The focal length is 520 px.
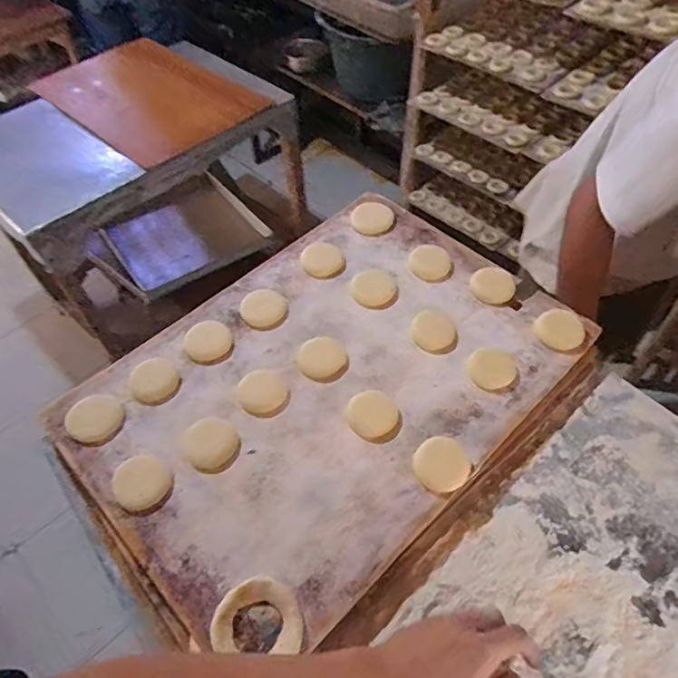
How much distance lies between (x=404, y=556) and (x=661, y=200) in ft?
1.893

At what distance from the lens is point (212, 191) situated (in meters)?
2.006

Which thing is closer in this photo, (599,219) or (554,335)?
(554,335)

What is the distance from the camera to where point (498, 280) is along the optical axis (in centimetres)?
74.4

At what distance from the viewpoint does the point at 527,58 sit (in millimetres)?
1453

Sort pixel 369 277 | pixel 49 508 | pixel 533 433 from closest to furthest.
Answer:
pixel 533 433 → pixel 369 277 → pixel 49 508

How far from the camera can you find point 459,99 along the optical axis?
173.0 cm

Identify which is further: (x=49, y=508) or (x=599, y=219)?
(x=49, y=508)

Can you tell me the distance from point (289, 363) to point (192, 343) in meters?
0.138

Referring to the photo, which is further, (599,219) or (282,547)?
(599,219)

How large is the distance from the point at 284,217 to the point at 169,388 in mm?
1349

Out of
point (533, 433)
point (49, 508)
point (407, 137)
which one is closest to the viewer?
point (533, 433)

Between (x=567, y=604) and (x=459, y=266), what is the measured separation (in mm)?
450

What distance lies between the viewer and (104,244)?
186.4cm

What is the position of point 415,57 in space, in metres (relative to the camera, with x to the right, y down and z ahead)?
(0.242, -0.890, 1.657)

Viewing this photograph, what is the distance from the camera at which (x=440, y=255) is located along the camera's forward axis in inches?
31.06

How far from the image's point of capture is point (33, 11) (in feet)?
6.073

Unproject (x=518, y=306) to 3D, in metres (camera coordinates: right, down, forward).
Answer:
(0.249, -0.045, 0.728)

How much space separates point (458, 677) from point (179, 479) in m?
0.351

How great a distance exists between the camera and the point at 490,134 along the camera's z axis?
155.7 cm

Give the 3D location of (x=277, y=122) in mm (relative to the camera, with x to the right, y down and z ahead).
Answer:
(-193, -682, 1652)

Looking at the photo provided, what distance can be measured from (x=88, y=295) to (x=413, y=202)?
1.345 metres

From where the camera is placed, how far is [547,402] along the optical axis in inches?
25.97
